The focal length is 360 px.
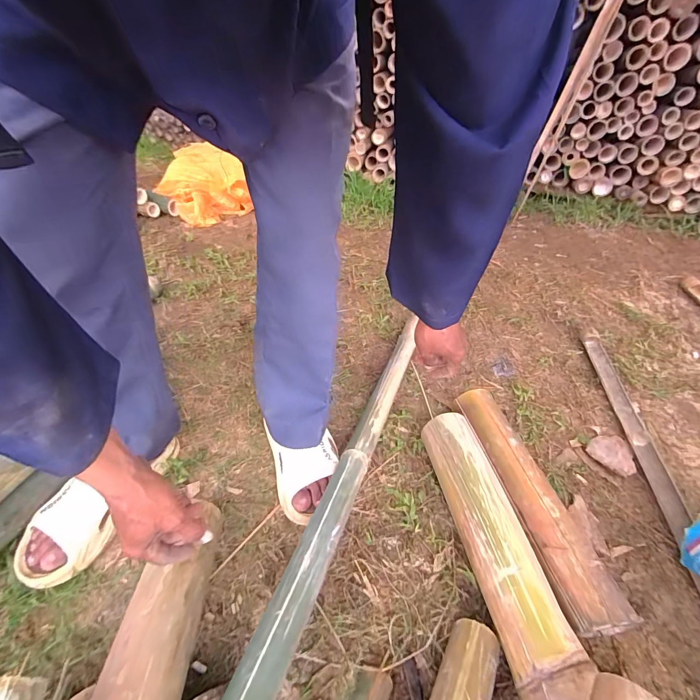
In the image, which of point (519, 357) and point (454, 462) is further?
point (519, 357)

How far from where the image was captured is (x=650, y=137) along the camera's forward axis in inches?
56.03

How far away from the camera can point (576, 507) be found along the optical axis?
2.046ft

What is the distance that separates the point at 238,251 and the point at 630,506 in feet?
4.031

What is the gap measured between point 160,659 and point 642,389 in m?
1.045

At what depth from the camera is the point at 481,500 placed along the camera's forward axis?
21.57 inches

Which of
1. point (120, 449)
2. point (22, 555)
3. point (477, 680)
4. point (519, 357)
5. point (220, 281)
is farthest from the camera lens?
point (220, 281)

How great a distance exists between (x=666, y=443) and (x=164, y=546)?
923mm

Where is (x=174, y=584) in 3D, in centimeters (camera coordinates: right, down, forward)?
(-20.4, 27.3, 42.4)

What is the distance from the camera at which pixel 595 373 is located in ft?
2.930

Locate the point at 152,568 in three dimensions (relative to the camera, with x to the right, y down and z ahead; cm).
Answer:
(-24.0, 26.6, 44.1)

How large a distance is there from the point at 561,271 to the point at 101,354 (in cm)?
138.9

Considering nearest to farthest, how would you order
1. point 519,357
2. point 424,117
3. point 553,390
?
point 424,117, point 553,390, point 519,357

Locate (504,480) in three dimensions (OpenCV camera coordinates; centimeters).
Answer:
(25.8, 21.7, 60.6)

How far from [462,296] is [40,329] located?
40.5 centimetres

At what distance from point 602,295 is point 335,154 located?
115.6cm

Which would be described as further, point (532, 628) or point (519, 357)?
point (519, 357)

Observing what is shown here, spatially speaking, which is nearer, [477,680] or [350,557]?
[477,680]

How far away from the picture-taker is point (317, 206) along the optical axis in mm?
400

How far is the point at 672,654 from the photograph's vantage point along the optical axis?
18.68 inches

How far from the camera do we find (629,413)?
2.568 ft

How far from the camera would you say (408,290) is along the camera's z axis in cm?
45.7

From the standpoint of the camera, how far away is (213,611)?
0.497m
